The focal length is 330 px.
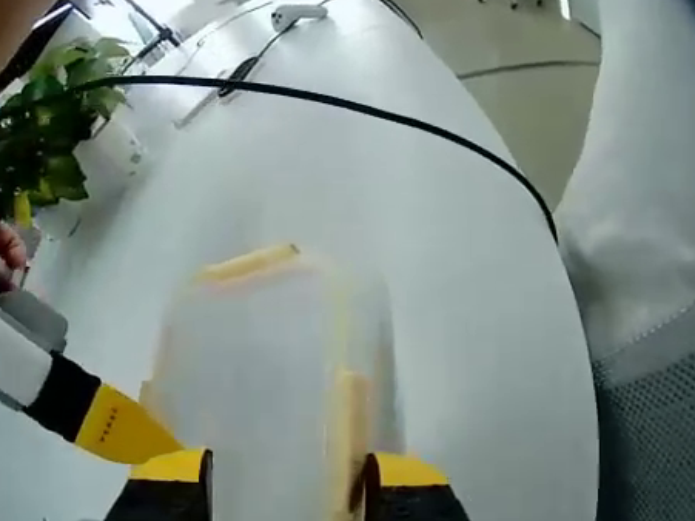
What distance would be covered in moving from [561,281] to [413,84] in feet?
0.796

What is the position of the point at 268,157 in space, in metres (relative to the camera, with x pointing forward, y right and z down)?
(0.324, -0.079, -0.109)

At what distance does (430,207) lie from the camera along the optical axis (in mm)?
221

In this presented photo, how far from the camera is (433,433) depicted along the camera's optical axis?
0.492 ft

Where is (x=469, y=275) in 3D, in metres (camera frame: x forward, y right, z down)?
(0.187, 0.074, 0.007)

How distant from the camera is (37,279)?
1.858 feet

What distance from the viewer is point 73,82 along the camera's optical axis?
328 mm

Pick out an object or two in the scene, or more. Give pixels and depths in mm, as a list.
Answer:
- bench (452, 276): 191 mm

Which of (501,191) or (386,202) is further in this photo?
(386,202)

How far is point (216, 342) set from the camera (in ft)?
0.759

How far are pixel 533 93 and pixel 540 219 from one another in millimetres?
1536

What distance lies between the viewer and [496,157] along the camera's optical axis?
20.9 cm

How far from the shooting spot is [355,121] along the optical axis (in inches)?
11.84

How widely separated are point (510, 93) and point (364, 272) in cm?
156.1

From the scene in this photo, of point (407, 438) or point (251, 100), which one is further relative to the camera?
point (251, 100)

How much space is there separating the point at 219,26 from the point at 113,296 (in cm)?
125.8

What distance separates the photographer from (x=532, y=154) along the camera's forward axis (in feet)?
3.542

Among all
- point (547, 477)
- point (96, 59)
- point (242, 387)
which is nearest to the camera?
point (547, 477)
